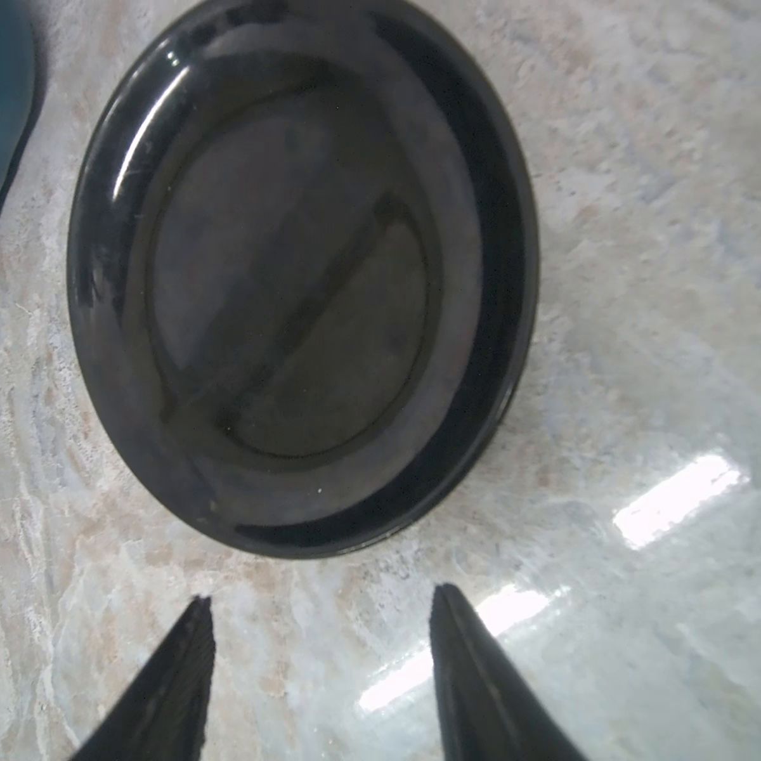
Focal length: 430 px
Query: Break down the path from the hand to the black plate at pixel 304,260 into its three gripper-frame parts.
Result: left: 0.2 inches, up: 2.4 inches and forward: 2.8 inches
